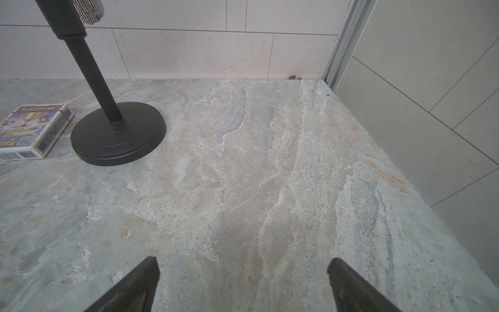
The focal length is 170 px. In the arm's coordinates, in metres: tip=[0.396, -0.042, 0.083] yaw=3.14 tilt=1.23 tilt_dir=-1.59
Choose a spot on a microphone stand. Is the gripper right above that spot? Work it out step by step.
Microphone stand: pixel (119, 135)
Spot straight below the gripper: (238, 294)
Error right in the picture ≈ -0.168 m
Error up in the picture ≈ 0.163 m
Picture right, in the arm's axes = (cos(yaw), sin(yaw)) = (cos(3.14), sin(3.14)) = (-1.000, 0.002)
Picture up, in the arm's axes = (-sin(yaw), cos(yaw)) = (-0.002, -1.000)
Move = error right × picture right + error up × picture up = -0.168 × (-1.000, 0.002) + 0.163 × (-0.002, -1.000) = (0.168, -0.163) m
Target = tip + move = (0.396, -0.042) + (0.168, -0.163) = (0.564, -0.205) m
Length of the move = √(0.168² + (-0.163)²) = 0.234 m
Lined up (within 0.02 m)? 0.234 ≥ 0.02, so no
